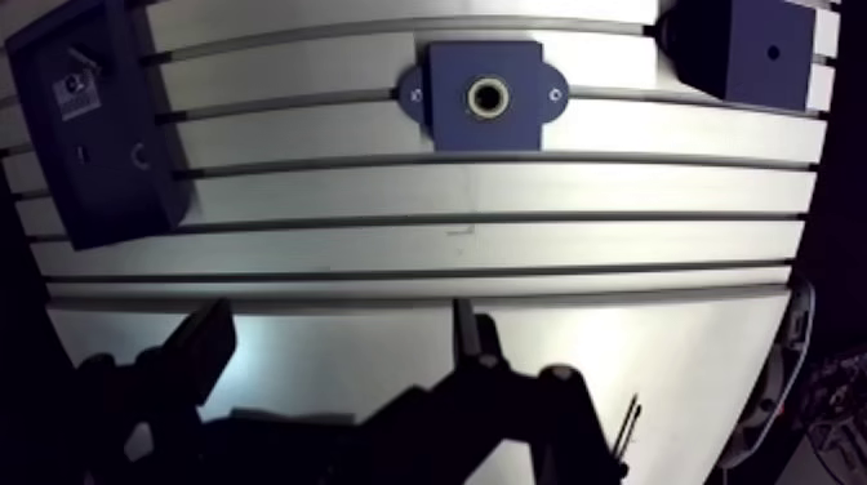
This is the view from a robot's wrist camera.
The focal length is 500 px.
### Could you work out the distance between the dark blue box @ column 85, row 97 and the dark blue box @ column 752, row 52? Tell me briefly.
Looks like 50.1 centimetres.

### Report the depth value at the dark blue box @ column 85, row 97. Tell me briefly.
32.9 centimetres.

